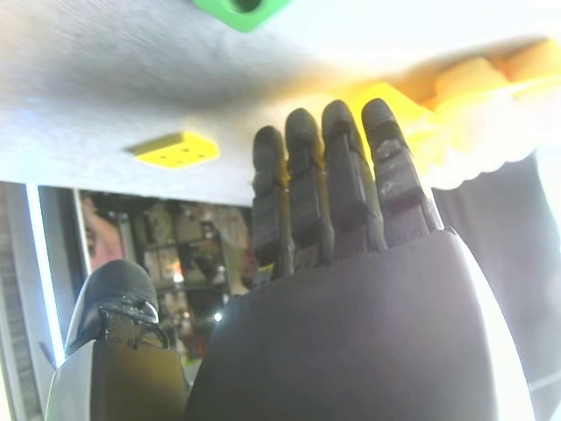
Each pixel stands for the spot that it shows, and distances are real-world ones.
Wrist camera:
distance from the spot at x=202, y=281 to the spot at x=93, y=77 is roughly 1200 mm
The camera's distance to the spot at x=93, y=77 comes out to 112 mm.
Looking at the spot at x=202, y=281 and the spot at x=230, y=118, what sits nearer the lens is the spot at x=230, y=118.
Seen from the camera, the spot at x=401, y=82 lies at a depth of 173 mm.
In this photo, of the spot at x=207, y=179 and the spot at x=461, y=22, the one closer to the camera is the spot at x=461, y=22.
